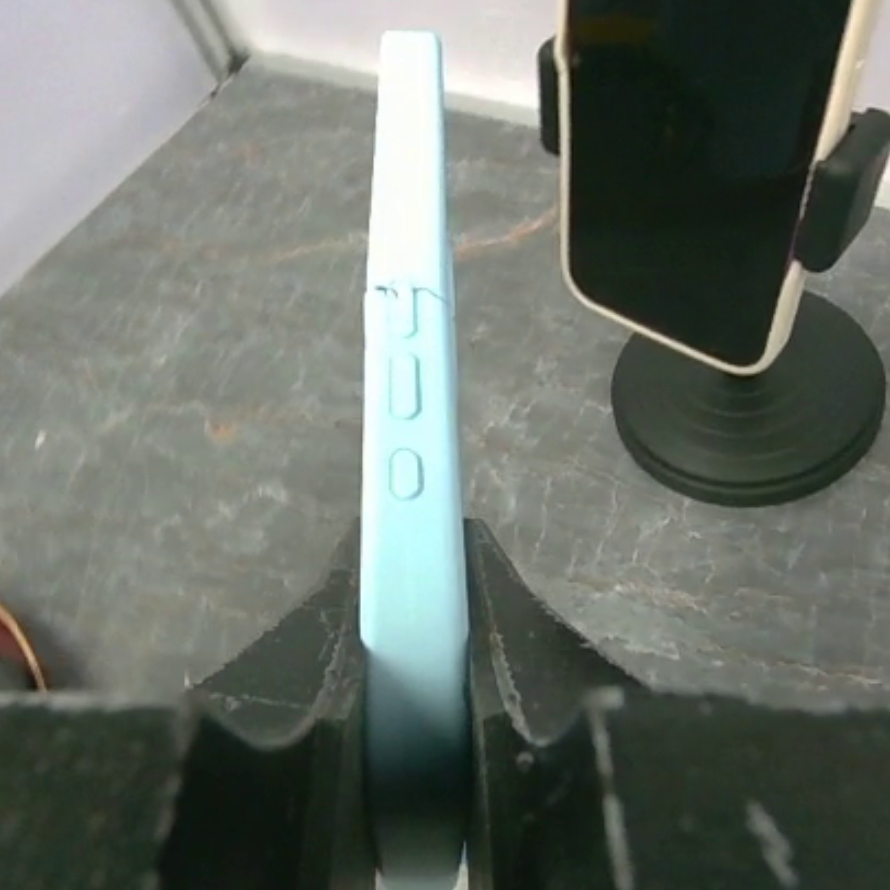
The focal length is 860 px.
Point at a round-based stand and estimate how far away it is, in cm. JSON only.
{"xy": [763, 440], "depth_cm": 34.5}
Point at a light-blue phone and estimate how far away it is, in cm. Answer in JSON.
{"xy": [412, 480], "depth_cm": 10.3}
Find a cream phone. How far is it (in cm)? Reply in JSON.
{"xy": [719, 12], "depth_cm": 19.1}
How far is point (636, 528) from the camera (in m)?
0.36
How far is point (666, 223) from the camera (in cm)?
24.2
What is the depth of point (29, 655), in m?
0.38
